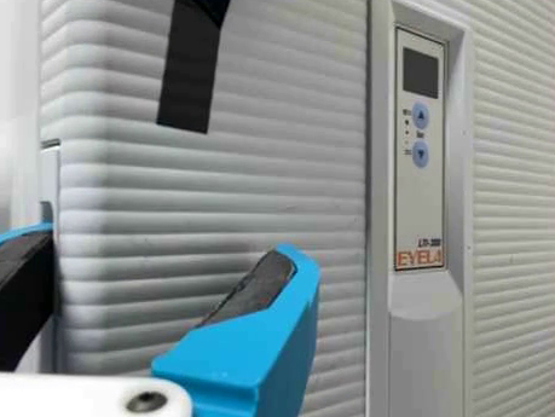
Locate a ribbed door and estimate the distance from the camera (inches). (255,167), 5.7 inches
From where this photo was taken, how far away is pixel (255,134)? 5.6 inches.
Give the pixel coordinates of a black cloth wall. Not in this picture.
